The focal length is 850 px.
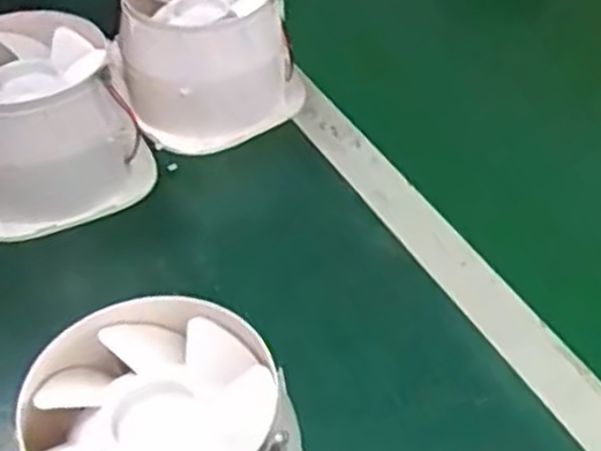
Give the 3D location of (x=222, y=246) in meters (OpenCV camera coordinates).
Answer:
(-0.054, 0.014, 0.591)

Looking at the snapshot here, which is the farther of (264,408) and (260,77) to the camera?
(260,77)

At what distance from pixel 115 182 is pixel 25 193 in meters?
0.060

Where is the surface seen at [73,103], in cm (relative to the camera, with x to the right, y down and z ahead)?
(-14.4, -7.8, 55.0)

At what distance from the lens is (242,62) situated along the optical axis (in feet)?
2.141

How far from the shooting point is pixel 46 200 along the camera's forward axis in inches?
23.30

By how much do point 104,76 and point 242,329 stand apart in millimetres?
233

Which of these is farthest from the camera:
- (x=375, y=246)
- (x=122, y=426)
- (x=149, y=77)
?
(x=149, y=77)

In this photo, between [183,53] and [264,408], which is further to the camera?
[183,53]

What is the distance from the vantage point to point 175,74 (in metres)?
0.640

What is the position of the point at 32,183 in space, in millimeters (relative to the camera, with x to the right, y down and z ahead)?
(-180, -28, 583)

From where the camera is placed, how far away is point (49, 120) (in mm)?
553

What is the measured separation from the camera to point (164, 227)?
0.607 m

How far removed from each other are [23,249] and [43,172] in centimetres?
6.0

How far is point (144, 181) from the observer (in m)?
0.628

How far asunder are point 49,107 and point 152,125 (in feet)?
0.422

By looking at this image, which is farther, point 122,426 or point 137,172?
point 137,172

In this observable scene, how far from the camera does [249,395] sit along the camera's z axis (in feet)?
1.402

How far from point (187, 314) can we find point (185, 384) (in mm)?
35

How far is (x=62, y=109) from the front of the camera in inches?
21.65

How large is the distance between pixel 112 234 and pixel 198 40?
155mm

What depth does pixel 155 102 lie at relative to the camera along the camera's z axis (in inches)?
25.74

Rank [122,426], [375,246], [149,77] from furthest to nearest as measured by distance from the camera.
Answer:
[149,77], [375,246], [122,426]
